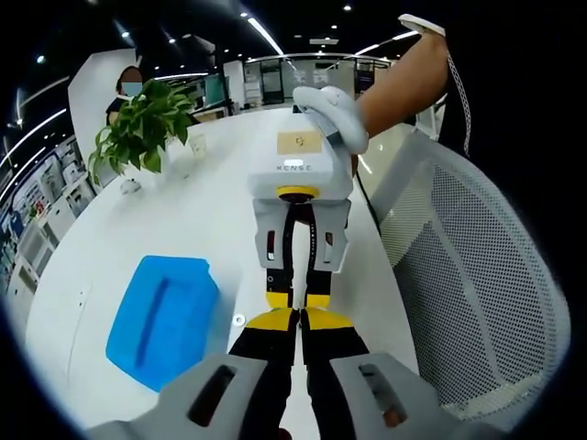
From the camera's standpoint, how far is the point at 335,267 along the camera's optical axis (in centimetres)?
16.6

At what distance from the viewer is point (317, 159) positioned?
116 mm

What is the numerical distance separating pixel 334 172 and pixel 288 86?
599.0cm

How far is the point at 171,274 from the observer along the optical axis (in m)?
0.229

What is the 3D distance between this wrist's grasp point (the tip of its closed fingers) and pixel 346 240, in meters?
0.075

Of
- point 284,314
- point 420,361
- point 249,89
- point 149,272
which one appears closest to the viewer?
point 284,314

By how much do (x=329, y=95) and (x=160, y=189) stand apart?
1.919 ft

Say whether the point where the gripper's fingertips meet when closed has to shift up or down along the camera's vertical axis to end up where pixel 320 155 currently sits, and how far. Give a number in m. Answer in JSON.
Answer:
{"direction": "up", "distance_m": 0.100}

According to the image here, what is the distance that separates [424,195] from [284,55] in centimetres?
601.1

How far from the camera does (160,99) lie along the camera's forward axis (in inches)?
14.69

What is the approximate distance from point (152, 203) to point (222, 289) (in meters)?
0.387

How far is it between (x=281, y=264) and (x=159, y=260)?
18.3 cm

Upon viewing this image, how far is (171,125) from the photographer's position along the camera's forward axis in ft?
1.325

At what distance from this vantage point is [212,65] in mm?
1355

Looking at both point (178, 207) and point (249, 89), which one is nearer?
point (178, 207)

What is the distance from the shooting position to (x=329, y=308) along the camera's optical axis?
0.208m

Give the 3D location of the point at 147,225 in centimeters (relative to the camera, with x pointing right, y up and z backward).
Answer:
(-35.4, -1.0, -35.6)

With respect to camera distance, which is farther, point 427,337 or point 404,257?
point 404,257

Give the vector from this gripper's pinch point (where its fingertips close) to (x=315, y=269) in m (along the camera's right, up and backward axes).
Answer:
(0.013, 0.016, -0.052)

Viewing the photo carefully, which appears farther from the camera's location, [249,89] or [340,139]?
[249,89]

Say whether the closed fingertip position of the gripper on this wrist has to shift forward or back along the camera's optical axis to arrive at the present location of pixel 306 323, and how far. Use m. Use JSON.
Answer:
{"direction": "back", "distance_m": 0.023}

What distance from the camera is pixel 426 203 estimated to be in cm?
25.6

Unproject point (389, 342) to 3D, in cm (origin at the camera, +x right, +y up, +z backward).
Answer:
(10.1, -13.4, -16.6)

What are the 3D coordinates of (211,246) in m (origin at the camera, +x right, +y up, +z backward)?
(-0.143, -0.042, -0.299)

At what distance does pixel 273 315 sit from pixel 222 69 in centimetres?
193.3

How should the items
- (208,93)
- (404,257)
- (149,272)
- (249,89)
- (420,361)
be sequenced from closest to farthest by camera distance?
(420,361) → (149,272) → (404,257) → (208,93) → (249,89)

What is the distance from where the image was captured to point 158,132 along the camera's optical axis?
402mm
